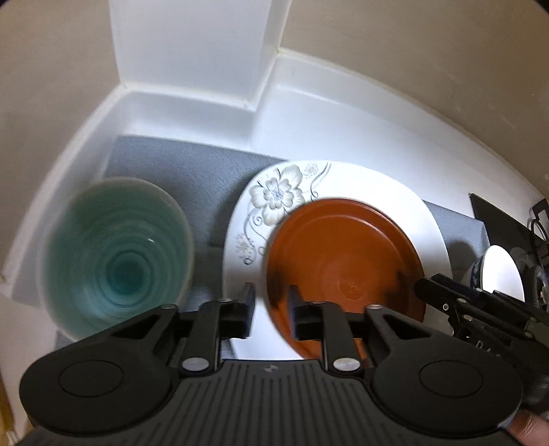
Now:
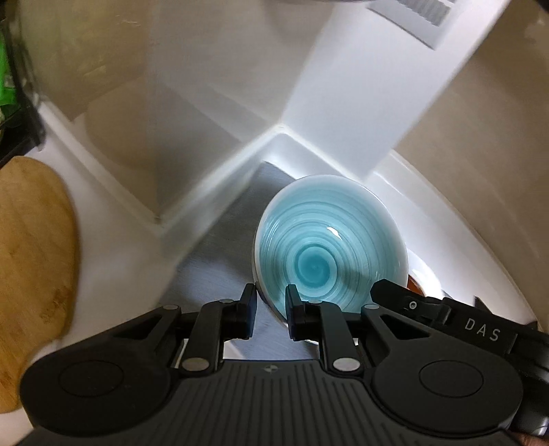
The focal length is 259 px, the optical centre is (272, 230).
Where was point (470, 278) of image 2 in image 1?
[455, 173]
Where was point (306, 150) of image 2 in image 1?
[165, 97]
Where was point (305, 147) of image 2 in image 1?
[163, 94]
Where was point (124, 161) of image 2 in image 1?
out of view
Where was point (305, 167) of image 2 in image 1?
[175, 117]
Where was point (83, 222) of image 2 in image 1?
out of view
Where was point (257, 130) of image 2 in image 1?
[87, 106]
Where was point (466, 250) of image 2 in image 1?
[439, 141]
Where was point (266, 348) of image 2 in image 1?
hidden
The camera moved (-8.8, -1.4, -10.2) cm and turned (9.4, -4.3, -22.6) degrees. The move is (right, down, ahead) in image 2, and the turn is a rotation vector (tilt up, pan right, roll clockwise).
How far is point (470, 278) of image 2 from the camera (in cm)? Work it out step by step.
In image 1: (455, 173)
Lens distortion: too large to triangulate
Depth by eye ≈ 42.8 cm
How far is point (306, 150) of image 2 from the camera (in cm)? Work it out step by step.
In image 1: (165, 97)
Lens distortion: too large to triangulate
Depth by eye ≈ 35.6 cm
